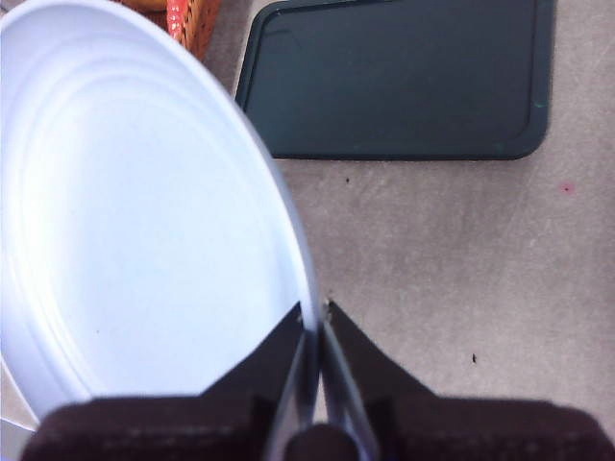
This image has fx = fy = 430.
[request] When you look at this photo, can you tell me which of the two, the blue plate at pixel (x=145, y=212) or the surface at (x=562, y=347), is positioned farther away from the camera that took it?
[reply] Depth comparison of the blue plate at pixel (x=145, y=212) and the surface at (x=562, y=347): the farther is the surface at (x=562, y=347).
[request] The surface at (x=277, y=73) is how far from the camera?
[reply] In this image, the depth of the surface at (x=277, y=73) is roughly 41.2cm.
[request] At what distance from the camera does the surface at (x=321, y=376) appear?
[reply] Relative to the camera, the surface at (x=321, y=376) sits at a depth of 12.2cm.
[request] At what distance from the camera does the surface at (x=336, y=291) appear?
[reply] The distance between the lens and the surface at (x=336, y=291) is 33.9cm.
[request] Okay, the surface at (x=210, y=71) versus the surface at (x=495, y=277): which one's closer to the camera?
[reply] Weighing the surface at (x=210, y=71) against the surface at (x=495, y=277) for camera distance, the nearer is the surface at (x=495, y=277).
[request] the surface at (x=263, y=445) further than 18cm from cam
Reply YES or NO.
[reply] NO.
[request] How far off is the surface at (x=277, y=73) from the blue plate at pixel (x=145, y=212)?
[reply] The Euclidean distance from the blue plate at pixel (x=145, y=212) to the surface at (x=277, y=73) measures 27.3cm.
